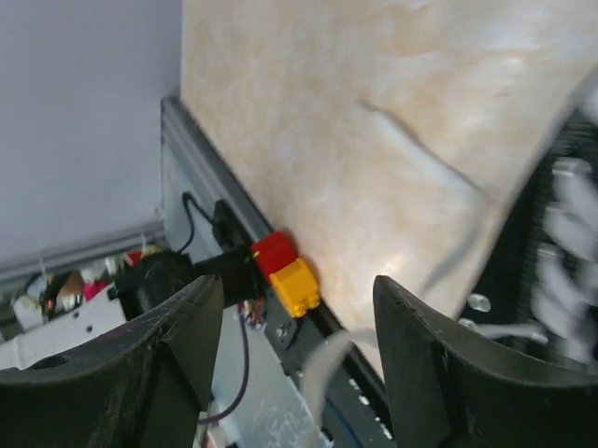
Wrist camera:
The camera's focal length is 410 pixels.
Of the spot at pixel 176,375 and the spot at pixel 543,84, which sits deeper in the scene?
Looks like the spot at pixel 543,84.
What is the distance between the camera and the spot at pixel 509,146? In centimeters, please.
Estimated at 19.9 centimetres.
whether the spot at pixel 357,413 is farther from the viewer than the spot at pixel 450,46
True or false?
True
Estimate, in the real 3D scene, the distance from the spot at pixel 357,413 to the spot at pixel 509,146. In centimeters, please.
29.4 centimetres
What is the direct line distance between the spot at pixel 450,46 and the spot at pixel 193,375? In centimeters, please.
I get 20.0 centimetres.
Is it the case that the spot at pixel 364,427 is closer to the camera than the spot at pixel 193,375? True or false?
False
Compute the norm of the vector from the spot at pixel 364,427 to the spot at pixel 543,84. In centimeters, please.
Somewhere around 33.4 centimetres.
